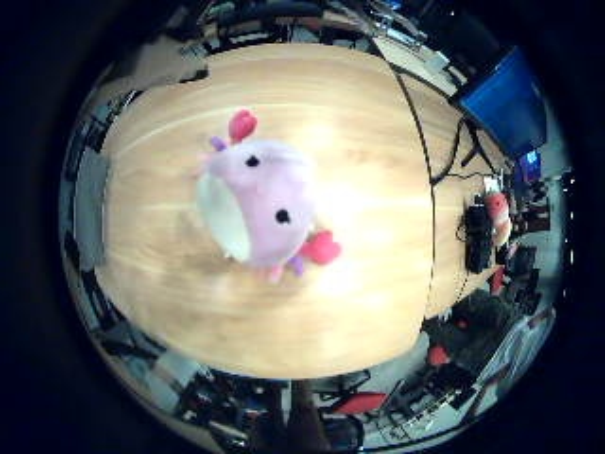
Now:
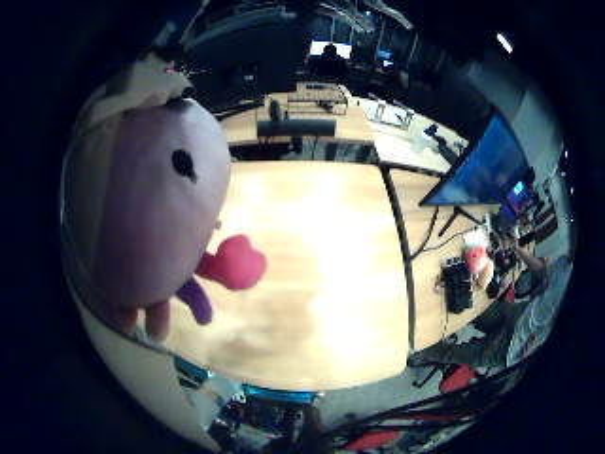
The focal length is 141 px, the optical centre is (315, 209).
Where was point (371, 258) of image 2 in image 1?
[381, 162]
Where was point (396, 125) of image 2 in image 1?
[404, 44]
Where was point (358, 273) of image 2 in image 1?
[358, 184]
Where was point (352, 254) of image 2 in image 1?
[348, 151]
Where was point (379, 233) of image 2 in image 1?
[392, 128]
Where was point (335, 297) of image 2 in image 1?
[314, 229]
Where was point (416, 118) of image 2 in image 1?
[428, 49]
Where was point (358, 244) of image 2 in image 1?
[358, 137]
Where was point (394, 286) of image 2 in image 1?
[417, 217]
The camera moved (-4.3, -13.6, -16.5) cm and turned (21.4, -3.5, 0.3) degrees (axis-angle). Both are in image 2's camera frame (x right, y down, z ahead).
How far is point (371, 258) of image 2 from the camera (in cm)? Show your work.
Same point in image 1: (381, 162)
Lens distortion: too large to triangulate
Depth by eye ≈ 37.9 cm
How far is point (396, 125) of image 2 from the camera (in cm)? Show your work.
Same point in image 1: (404, 44)
Lens distortion: too large to triangulate
Depth by eye ≈ 77.6 cm
